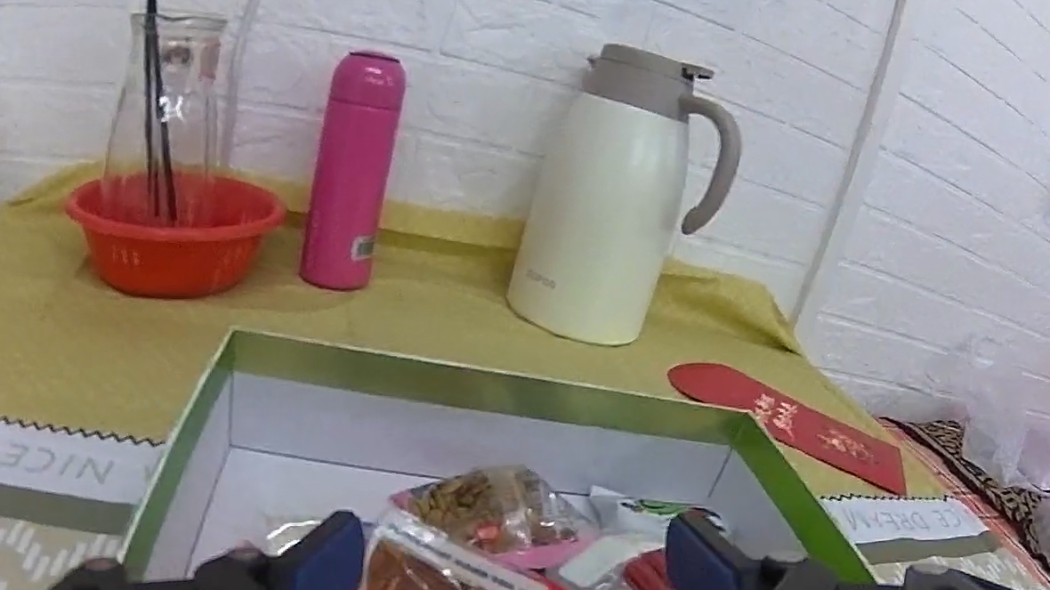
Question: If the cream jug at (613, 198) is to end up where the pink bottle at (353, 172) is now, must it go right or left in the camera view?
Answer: Left.

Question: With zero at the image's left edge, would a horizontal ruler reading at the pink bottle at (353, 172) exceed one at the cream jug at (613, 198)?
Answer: No.

